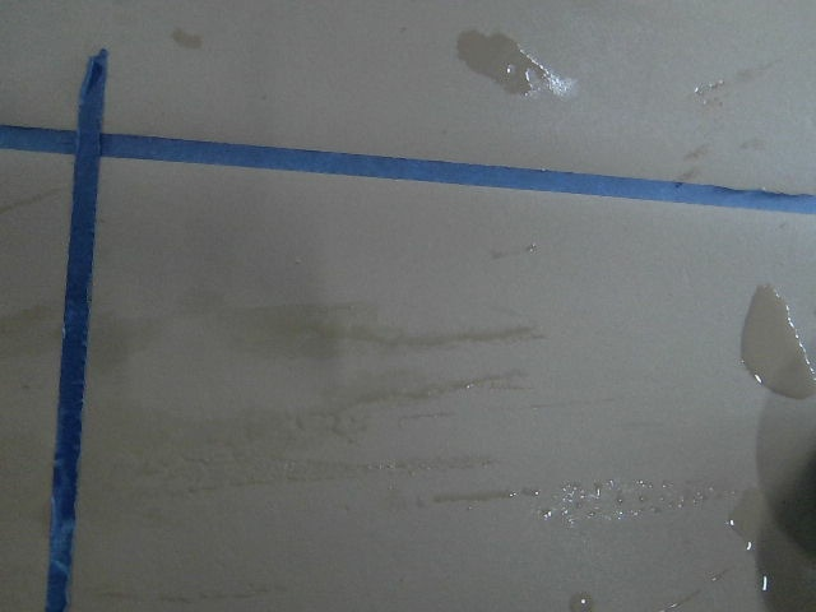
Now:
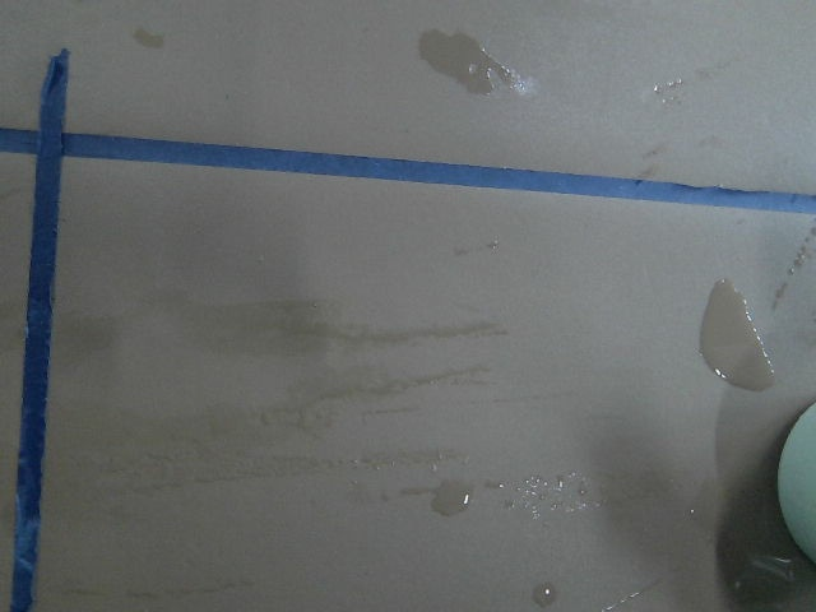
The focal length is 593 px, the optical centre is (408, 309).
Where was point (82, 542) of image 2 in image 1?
[116, 545]
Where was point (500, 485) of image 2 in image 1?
[536, 492]
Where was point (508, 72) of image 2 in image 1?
[546, 72]
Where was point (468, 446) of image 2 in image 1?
[505, 453]
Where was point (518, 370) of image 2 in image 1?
[555, 375]
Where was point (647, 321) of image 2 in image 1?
[687, 327]
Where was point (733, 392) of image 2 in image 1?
[775, 399]
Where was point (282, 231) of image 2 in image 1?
[318, 233]
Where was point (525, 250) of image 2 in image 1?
[564, 253]
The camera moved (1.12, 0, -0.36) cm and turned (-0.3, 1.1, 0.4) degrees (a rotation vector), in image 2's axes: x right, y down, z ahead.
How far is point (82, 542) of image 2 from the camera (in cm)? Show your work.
Same point in image 1: (116, 545)
Lens distortion: small
With the camera's turn undone = (116, 545) rotated by (0.3, -1.1, -0.4) degrees = (104, 546)
Shift in x = 104 - 82 = 22 px
Pixels from centre = 104 - 408 = -304 px
Depth = (focal length · move right - pixels from centre · move ahead) / shift = (593 · 1.12 - (-304) · (-0.36)) / 22 = (664.16 - 109.44) / 22 = 554.72 / 22 = 25.2 cm
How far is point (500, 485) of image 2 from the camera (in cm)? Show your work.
Same point in image 1: (536, 492)
Lens distortion: small
With the camera's turn undone = (536, 492) rotated by (0.3, -1.1, -0.4) degrees = (525, 487)
Shift in x = 525 - 500 = 25 px
Pixels from centre = 525 - 408 = 117 px
Depth = (focal length · move right - pixels from centre · move ahead) / shift = (593 · 1.12 - 117 · (-0.36)) / 25 = (664.16 - (-42.12)) / 25 = 706.28 / 25 = 28.3 cm
